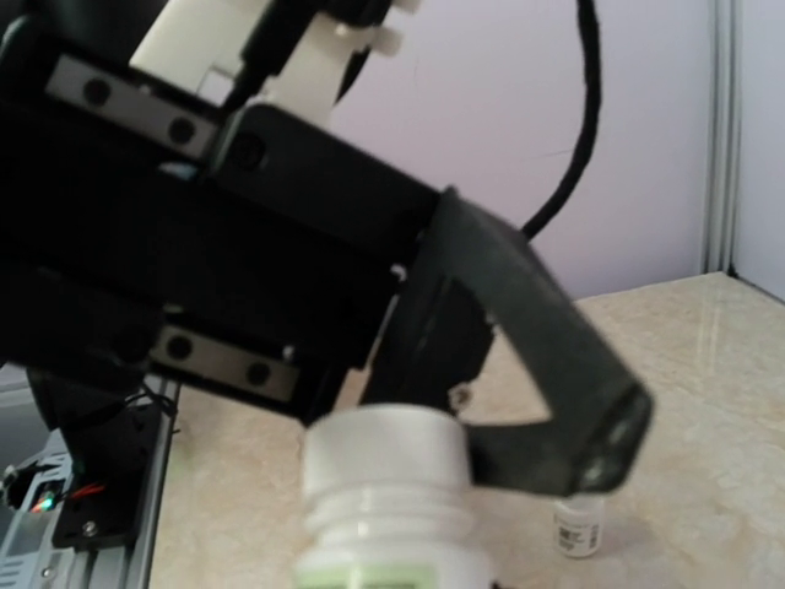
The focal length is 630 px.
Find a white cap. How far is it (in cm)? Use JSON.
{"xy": [410, 444], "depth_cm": 8.4}
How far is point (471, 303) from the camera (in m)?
0.133
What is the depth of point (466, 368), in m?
0.137
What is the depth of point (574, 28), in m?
0.688
